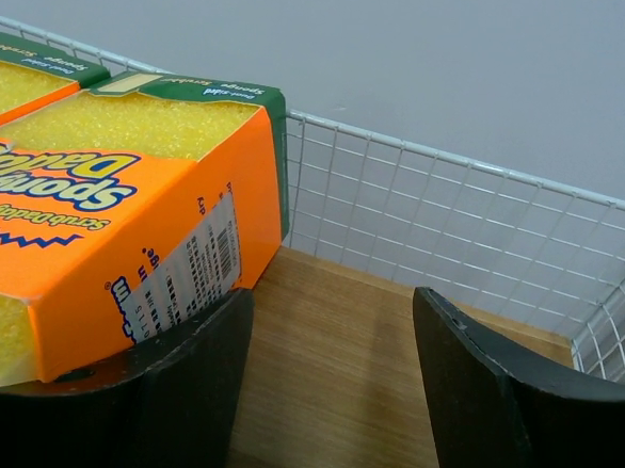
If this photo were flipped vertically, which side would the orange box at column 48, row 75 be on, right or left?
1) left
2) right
1)
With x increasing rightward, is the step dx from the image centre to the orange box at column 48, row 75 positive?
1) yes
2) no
2)
